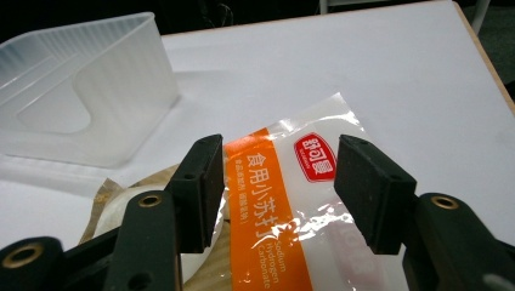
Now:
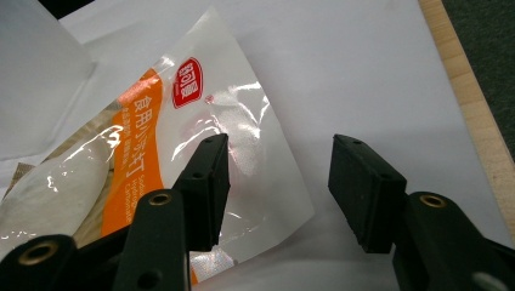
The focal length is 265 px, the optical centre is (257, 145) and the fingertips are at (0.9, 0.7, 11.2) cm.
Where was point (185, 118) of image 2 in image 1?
[324, 194]
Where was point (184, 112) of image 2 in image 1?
[321, 188]
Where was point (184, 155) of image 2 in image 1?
[328, 234]
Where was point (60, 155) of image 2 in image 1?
[154, 184]
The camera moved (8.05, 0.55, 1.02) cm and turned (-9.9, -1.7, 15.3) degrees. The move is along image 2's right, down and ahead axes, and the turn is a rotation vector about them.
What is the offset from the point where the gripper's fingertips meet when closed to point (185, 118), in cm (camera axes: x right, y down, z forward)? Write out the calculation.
Match in image 1: (324, 194)
Lens distortion: small
Corrected for the turn = (324, 194) rotated by (9.9, 1.7, -15.3) degrees = (336, 128)
Shift in x = 336 − 185 = 151 px
Pixels from centre = 336 − 257 = 79 px
Depth = (focal length × move right − pixels from centre × move ahead) / shift = (265 × 8.05 − 79 × 1.02) / 151 = (2133.25 − 80.58) / 151 = 2052.67 / 151 = 13.6 cm
Right of the camera = (x − centre x) × depth / focal length = (185 − 257) × 13.6 / 265 = -3.7 cm
Down from the camera = (y − centre y) × depth / focal length = (118 − 145) × 13.6 / 265 = -1.4 cm
Offset = (right, down, depth) − fingertips = (-3.7, -1.4, 13.6) − (0.9, 0.7, 11.2) = (-4.6, -2.1, 2.4) cm
If I closed now, would that point be between the fingertips? no
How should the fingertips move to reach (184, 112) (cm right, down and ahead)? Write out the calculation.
Match in image 1: (321, 188)
Lens distortion: small
Corrected for the turn = (321, 188) rotated by (9.9, 1.7, -15.3) degrees = (332, 123)
Shift in x = 332 − 184 = 148 px
Pixels from centre = 332 − 257 = 75 px
Depth = (focal length × move right − pixels from centre × move ahead) / shift = (265 × 8.05 − 75 × 1.02) / 148 = (2133.25 − 76.5) / 148 = 2056.75 / 148 = 13.9 cm
Right of the camera = (x − centre x) × depth / focal length = (184 − 257) × 13.9 / 265 = -3.8 cm
Down from the camera = (y − centre y) × depth / focal length = (112 − 145) × 13.9 / 265 = -1.7 cm
Offset = (right, down, depth) − fingertips = (-3.8, -1.7, 13.9) − (0.9, 0.7, 11.2) = (-4.7, -2.4, 2.7) cm
If I closed now, would that point be between the fingertips? no
